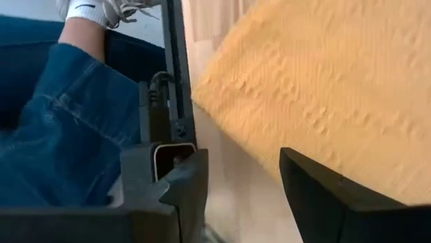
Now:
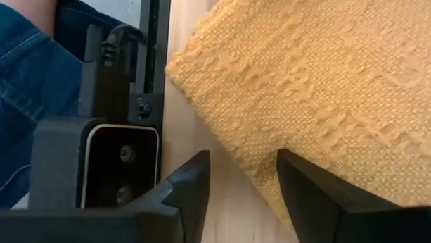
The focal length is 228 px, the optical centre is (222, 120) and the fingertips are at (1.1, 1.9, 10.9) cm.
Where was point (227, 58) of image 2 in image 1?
[228, 80]
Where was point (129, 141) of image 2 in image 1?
[177, 153]
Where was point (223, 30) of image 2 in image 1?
[224, 62]
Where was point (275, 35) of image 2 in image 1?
[262, 59]
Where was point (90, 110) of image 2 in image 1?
[149, 138]
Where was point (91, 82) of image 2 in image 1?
[146, 117]
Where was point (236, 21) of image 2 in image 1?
[232, 55]
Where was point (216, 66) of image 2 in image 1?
[222, 87]
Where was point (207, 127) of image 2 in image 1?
[227, 134]
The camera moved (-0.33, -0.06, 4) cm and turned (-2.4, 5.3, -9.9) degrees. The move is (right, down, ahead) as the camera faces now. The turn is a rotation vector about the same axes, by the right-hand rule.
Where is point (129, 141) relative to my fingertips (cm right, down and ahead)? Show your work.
Same point in image 1: (177, 153)
Lens distortion: small
Without the rotation = (177, 153) rotated by (2.4, -5.3, 9.9) degrees = (151, 134)
Shift in x = 151 - 129 = 22 px
Pixels from centre = 151 - 222 = -71 px
Depth = (focal length * move right - pixels from centre * move ahead) / shift = (228 * (-0.33) - (-71) * 4) / 22 = (-75.24 - (-284)) / 22 = 208.76 / 22 = 9.5 cm
Right of the camera = (x - centre x) * depth / focal length = (129 - 222) * 9.5 / 228 = -3.9 cm
Down from the camera = (y - centre y) * depth / focal length = (141 - 120) * 9.5 / 228 = 0.9 cm
From the fingertips = (right, down, depth) - fingertips = (-3.9, 0.9, 9.5) - (1.1, 1.9, 10.9) = (-5.0, -1.0, -1.4) cm
Between the fingers? maybe
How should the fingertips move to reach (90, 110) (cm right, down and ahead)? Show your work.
Same point in image 1: (149, 138)
Lens distortion: small
Without the rotation = (149, 138) rotated by (2.4, -5.3, 9.9) degrees = (124, 114)
Shift in x = 124 - 90 = 34 px
Pixels from centre = 124 - 222 = -98 px
Depth = (focal length * move right - pixels from centre * move ahead) / shift = (228 * (-0.33) - (-98) * 4) / 34 = (-75.24 - (-392)) / 34 = 316.76 / 34 = 9.3 cm
Right of the camera = (x - centre x) * depth / focal length = (90 - 222) * 9.3 / 228 = -5.4 cm
Down from the camera = (y - centre y) * depth / focal length = (110 - 120) * 9.3 / 228 = -0.4 cm
From the fingertips = (right, down, depth) - fingertips = (-5.4, -0.4, 9.3) - (1.1, 1.9, 10.9) = (-6.5, -2.3, -1.6) cm
Between the fingers? no
